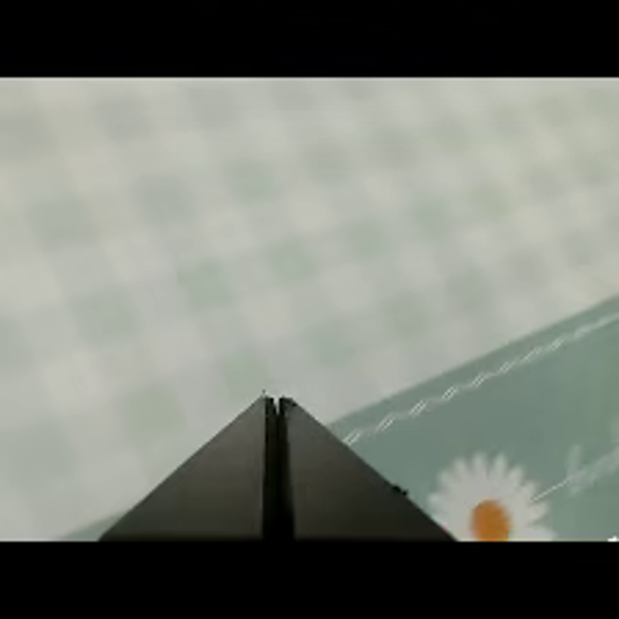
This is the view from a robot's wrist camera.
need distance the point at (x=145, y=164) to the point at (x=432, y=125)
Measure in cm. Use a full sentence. Taking depth into account, the point at (x=145, y=164) and the point at (x=432, y=125) are 27.1cm apart.
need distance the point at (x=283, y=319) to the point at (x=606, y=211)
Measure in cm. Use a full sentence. Taking depth into account, the point at (x=283, y=319) and the point at (x=606, y=211) are 39.1cm apart.
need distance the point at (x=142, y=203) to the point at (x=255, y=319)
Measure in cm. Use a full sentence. Taking depth into account, the point at (x=142, y=203) and the point at (x=255, y=319) are 12.1cm apart.
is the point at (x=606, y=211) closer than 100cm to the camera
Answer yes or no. Yes.
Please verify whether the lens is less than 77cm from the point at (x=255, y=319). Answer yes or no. Yes.
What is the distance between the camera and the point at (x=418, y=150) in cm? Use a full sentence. From the viewpoint of this photo, the point at (x=418, y=150) is 60.1cm away.
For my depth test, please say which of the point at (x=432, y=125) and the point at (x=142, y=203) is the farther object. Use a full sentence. Of the point at (x=432, y=125) and the point at (x=142, y=203), the more remote from the camera is the point at (x=432, y=125).
